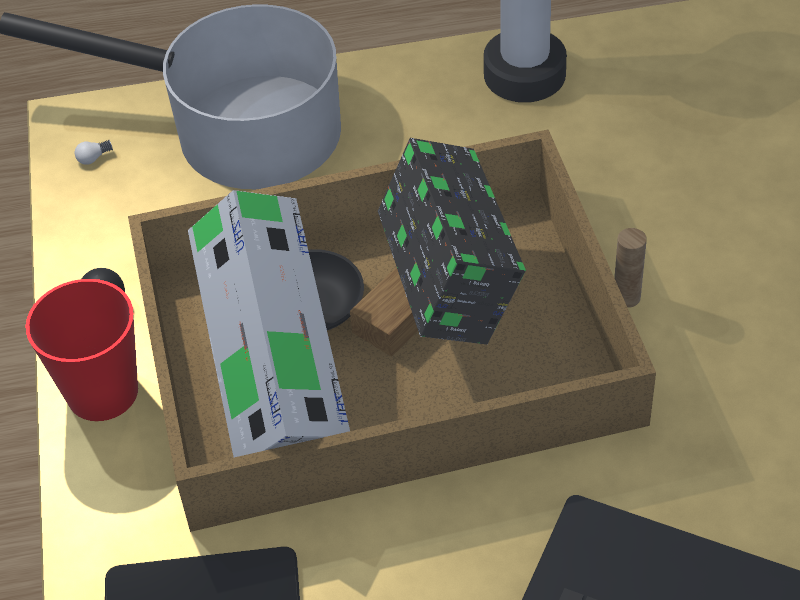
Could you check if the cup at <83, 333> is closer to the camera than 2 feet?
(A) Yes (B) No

B

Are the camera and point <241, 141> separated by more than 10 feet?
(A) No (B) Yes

A

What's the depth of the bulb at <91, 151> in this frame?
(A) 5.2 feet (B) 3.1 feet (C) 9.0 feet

A

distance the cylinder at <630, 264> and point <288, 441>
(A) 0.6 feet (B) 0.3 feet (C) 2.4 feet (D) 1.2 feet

D

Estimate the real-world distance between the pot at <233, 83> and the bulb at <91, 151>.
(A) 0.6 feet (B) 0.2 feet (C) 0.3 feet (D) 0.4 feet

A

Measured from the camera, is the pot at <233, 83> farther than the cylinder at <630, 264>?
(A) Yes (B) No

A

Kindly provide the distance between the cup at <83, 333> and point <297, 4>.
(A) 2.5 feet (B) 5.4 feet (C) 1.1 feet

B

